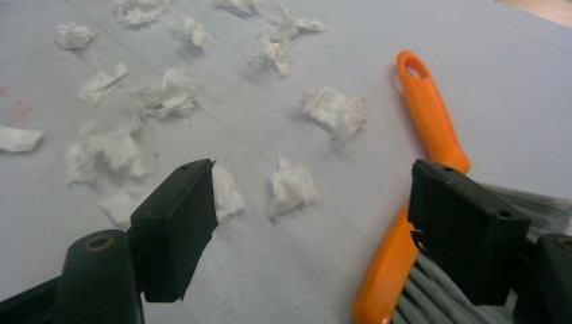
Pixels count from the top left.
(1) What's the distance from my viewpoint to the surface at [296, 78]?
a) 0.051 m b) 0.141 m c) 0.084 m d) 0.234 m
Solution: d
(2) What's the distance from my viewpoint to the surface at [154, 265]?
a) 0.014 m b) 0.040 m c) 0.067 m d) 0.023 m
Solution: c
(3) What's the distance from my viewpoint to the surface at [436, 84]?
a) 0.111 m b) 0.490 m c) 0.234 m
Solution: c
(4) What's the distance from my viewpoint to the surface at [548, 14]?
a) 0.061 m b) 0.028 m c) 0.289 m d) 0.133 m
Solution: c
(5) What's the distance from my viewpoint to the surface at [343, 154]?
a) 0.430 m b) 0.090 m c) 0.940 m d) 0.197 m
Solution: d
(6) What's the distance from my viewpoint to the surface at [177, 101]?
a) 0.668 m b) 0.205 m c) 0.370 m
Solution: b
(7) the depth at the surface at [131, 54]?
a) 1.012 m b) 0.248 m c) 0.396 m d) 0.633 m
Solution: b
